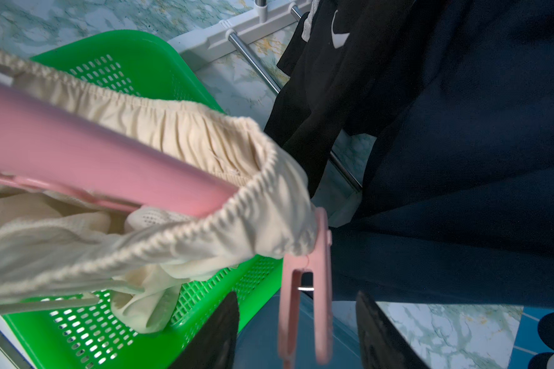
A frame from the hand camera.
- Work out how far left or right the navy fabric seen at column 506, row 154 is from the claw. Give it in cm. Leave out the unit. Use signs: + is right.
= 15.2
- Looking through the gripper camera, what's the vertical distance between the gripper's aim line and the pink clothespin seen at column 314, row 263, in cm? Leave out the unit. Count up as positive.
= 1.6
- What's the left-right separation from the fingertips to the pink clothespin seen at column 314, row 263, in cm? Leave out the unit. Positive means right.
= 1.0
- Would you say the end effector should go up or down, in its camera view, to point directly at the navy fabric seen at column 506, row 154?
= up
